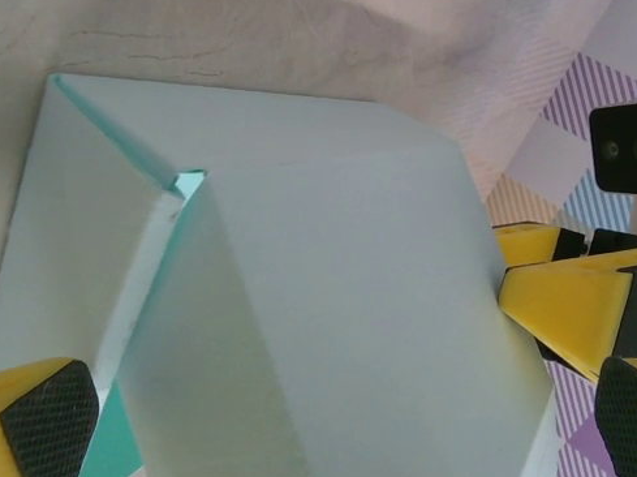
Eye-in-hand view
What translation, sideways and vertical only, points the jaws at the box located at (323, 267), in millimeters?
Left: 5 millimetres / up: 11 millimetres
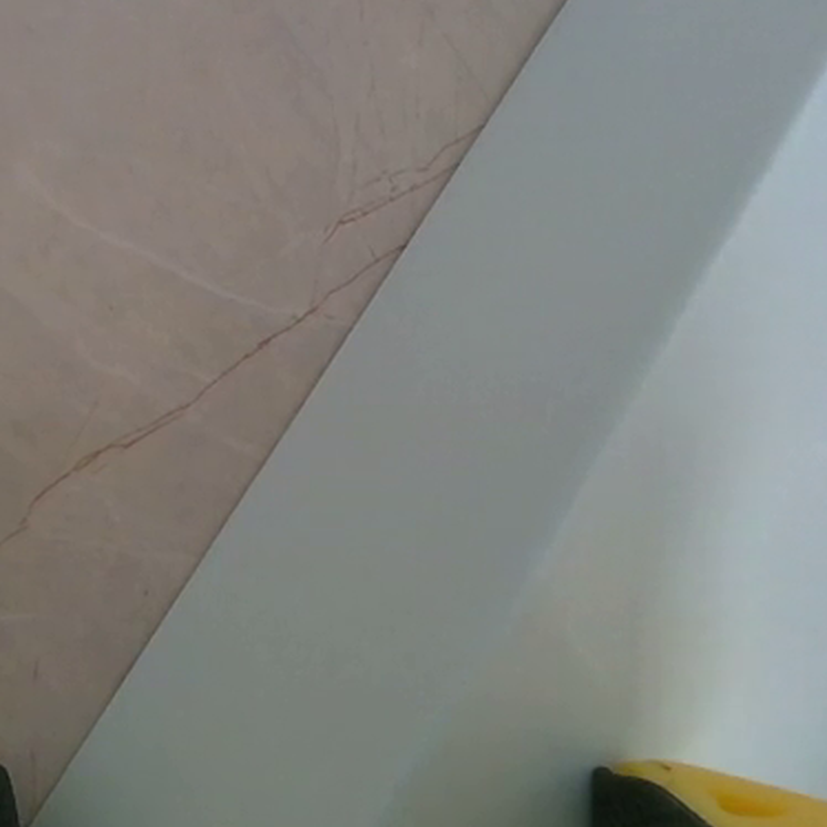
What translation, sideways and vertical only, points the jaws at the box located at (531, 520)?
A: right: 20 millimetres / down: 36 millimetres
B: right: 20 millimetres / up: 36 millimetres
B: right: 20 millimetres / up: 36 millimetres
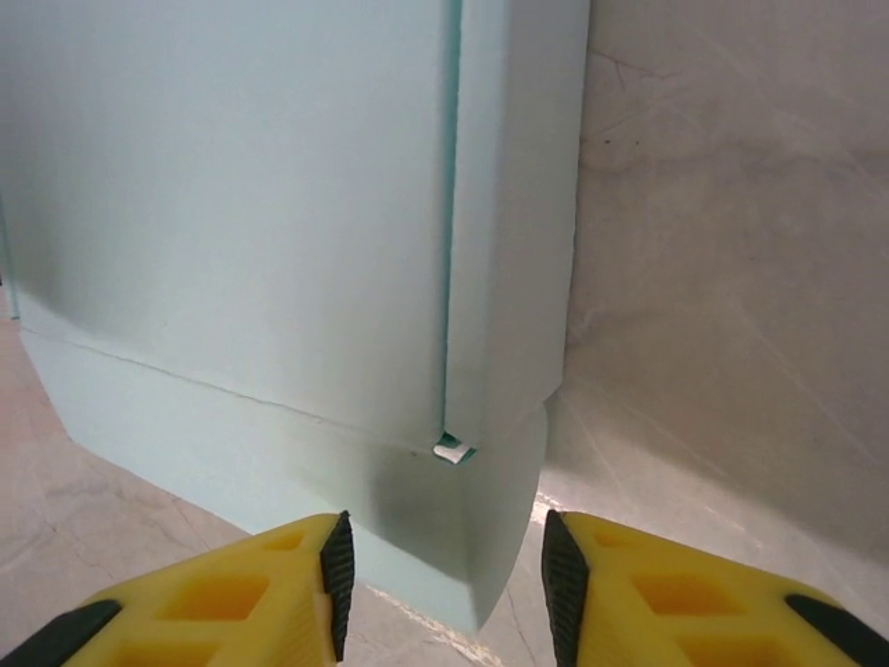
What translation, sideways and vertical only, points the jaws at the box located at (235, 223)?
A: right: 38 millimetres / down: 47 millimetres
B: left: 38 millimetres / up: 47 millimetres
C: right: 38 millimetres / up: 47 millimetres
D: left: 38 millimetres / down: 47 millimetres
B: left: 38 millimetres / up: 47 millimetres
